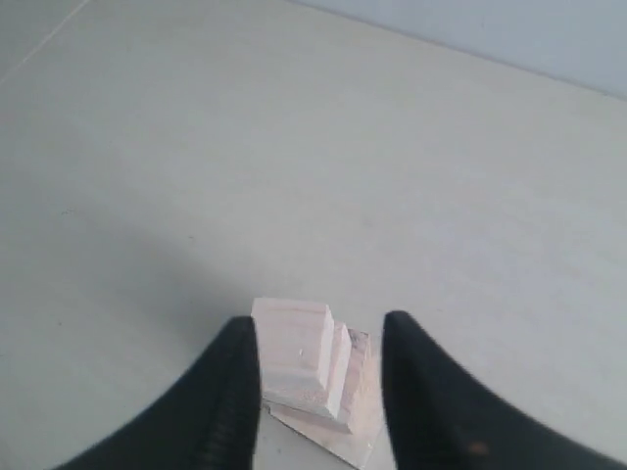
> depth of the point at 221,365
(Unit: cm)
9.1cm
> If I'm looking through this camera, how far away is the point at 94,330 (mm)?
519mm
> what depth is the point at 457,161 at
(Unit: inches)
21.9in
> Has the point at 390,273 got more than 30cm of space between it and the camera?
yes
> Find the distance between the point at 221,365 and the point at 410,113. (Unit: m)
0.548m
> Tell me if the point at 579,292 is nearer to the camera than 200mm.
no
